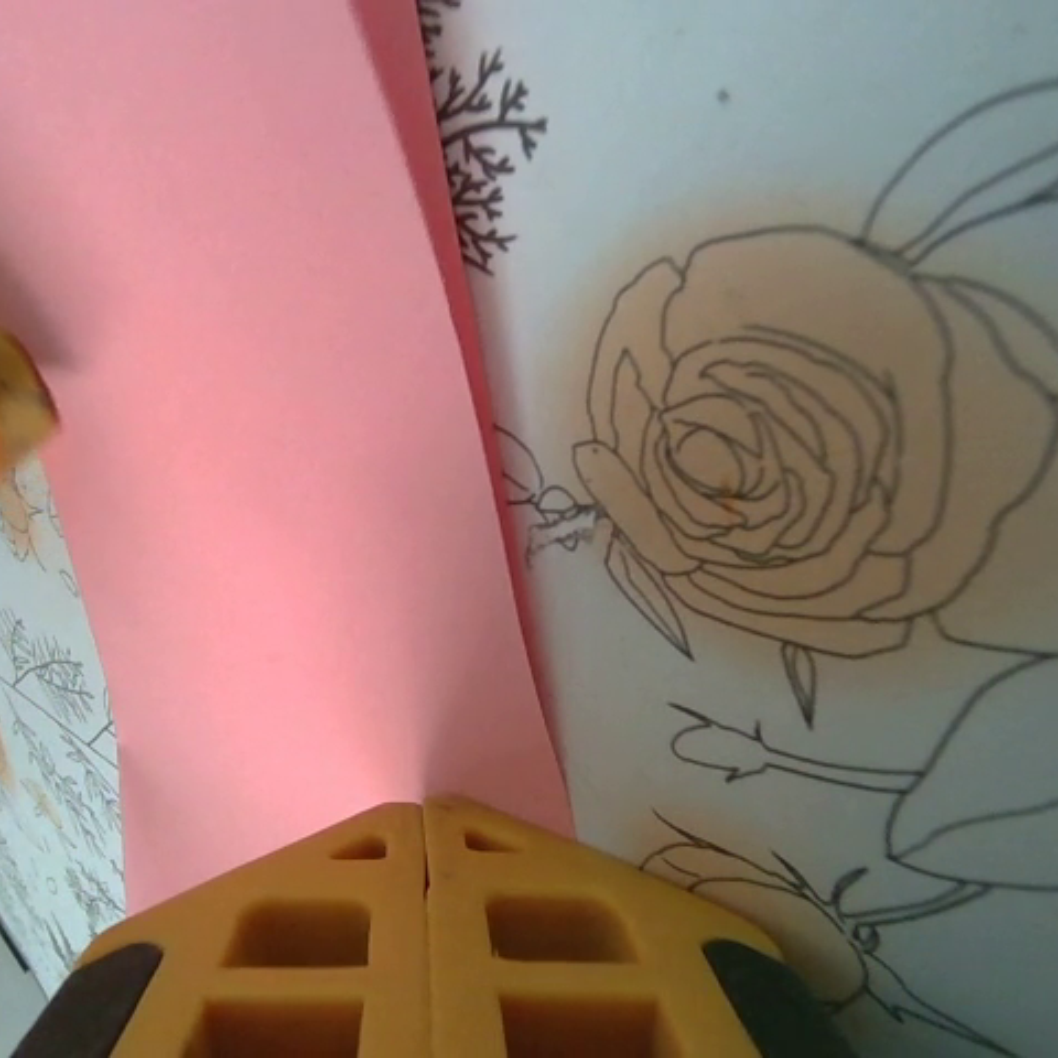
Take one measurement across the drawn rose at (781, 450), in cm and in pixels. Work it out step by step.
True size ≈ 3.0 cm
Endpoints: (613, 573), (998, 293)
Size in pixels = √((998 − 613)² + (573 − 293)²) = 476 px
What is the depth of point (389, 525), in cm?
7.7
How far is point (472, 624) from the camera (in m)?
0.075
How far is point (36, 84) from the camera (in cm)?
9.2
